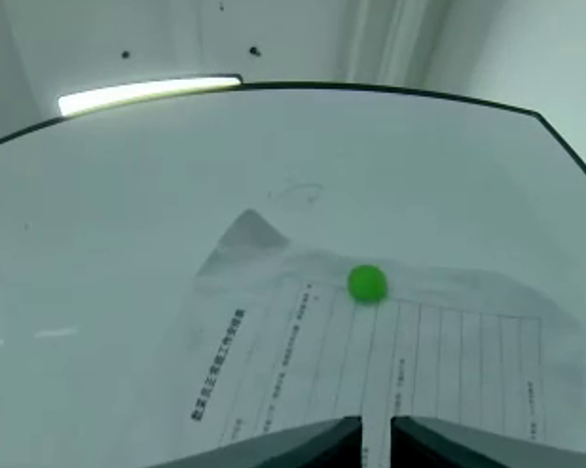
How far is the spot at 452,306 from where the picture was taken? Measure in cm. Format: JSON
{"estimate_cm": 19.1}
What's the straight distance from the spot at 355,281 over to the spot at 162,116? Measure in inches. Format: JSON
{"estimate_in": 15.1}
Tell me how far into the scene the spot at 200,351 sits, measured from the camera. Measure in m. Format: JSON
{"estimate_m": 0.190}
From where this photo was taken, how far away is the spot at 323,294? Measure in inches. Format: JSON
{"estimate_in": 8.3}
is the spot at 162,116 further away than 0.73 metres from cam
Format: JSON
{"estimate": false}
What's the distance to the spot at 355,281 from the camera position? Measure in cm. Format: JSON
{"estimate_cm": 21.2}
